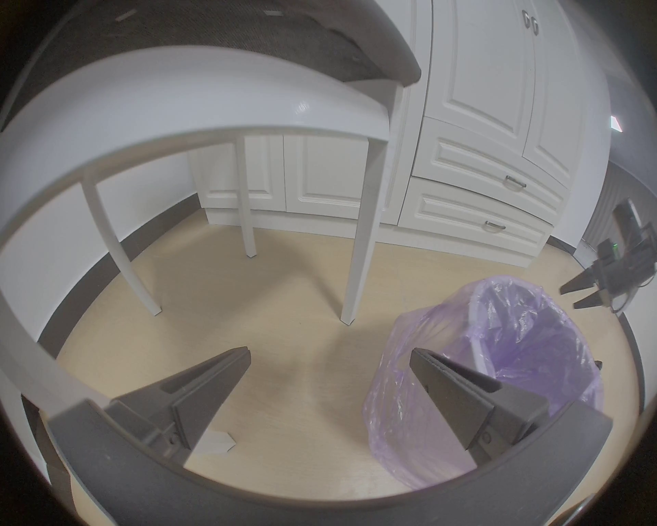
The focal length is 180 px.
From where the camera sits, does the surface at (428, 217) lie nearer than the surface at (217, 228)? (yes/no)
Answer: yes
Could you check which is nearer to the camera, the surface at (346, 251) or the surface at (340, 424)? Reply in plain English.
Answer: When the surface at (346, 251) and the surface at (340, 424) are compared by distance to the camera, the closer is the surface at (340, 424).
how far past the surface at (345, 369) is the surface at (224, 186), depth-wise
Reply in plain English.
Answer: From the camera, the surface at (224, 186) is more distant than the surface at (345, 369) by 27.6 cm.
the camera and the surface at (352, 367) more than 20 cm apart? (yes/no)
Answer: yes
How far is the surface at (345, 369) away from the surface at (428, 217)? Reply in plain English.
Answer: The distance of the surface at (345, 369) from the surface at (428, 217) is about 54.7 cm.
